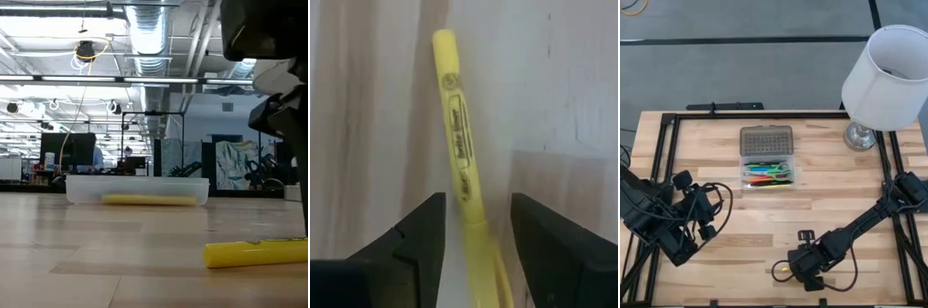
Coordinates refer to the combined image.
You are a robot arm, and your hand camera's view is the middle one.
1. How much should the claw move across and up or down to aim at the yellow highlighter at (459, 146)?
Left: 8 mm; up: 20 mm.
2. I'd like the distance from the camera to the yellow highlighter at (459, 146).
110 mm.
